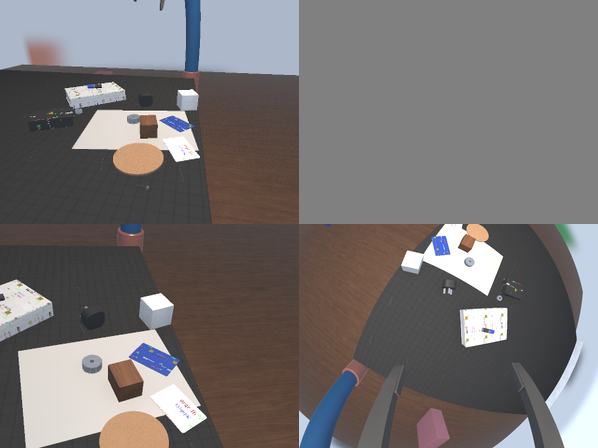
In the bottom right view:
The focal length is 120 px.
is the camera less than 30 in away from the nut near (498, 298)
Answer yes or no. Yes
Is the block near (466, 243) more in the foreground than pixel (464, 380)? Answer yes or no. Yes
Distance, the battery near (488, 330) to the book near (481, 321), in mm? They're about 41 mm apart.
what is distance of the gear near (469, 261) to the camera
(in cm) Somewhere near 34.8 cm.
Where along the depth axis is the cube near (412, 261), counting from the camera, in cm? 27.4 cm.
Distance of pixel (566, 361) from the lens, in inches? 33.7 in, roughly.
